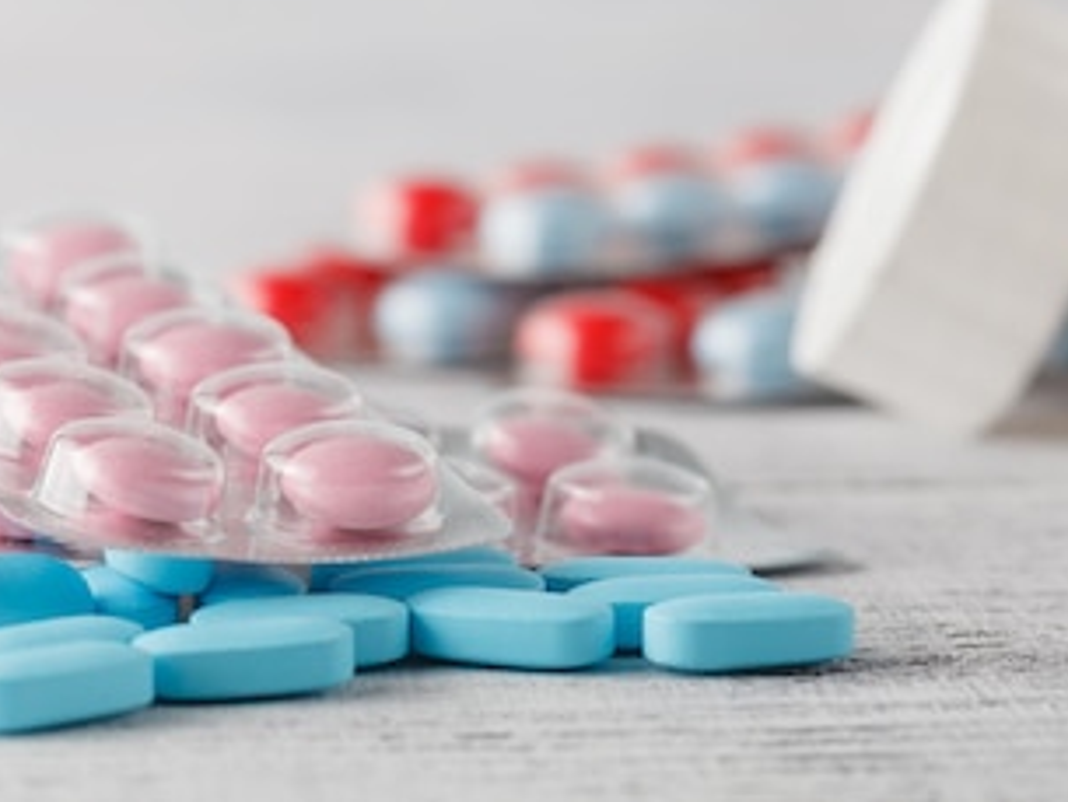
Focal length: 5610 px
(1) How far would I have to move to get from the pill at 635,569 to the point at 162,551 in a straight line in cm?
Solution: I'd say 4.3 cm.
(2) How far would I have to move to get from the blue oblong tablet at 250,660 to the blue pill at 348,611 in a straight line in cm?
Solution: I'd say 1.2 cm.
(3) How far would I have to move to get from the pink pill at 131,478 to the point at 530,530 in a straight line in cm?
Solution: I'd say 5.1 cm.
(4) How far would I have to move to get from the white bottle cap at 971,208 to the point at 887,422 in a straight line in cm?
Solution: I'd say 3.1 cm.
